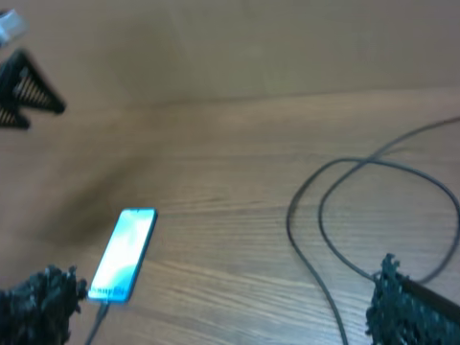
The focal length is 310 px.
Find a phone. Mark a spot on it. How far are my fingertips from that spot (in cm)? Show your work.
Where the fingertips would meet: pixel (225, 285), depth ≈ 9.5 cm
Phone: pixel (115, 278), depth ≈ 48.5 cm
Ahead = object depth − fingertip depth = 48.5 − 9.5 = 39.0 cm
Right of the fingertips ≈ -17.3 cm
Down from the fingertips ≈ 13.3 cm
Straight-line distance = √(ahead² + right² + down²) = √(39.0² + (-17.3)² + 13.3²) = 44.7 cm
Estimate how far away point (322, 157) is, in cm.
51.6
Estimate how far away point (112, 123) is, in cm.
78.6
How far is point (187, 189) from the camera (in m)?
0.564
